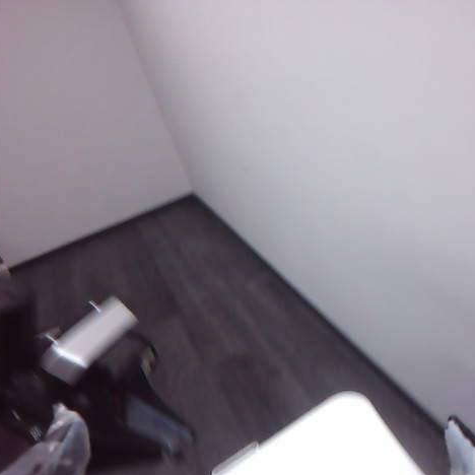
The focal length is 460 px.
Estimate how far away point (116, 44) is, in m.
2.782
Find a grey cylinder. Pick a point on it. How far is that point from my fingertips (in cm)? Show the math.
Where the fingertips would meet: at (264, 421), depth: about 9.6 cm
Grey cylinder: at (88, 340), depth: about 32.7 cm
Forward = object depth - fingertip depth = 32.7 - 9.6 = 23.1 cm
Right of the fingertips: about -14.5 cm
Down from the fingertips: about 3.2 cm
Total distance = sqrt(forward^2 + right^2 + down^2) = sqrt(23.1^2 + (-14.5)^2 + 3.2^2) = 27.5 cm
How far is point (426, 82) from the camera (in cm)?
78.8
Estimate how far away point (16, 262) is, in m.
3.154
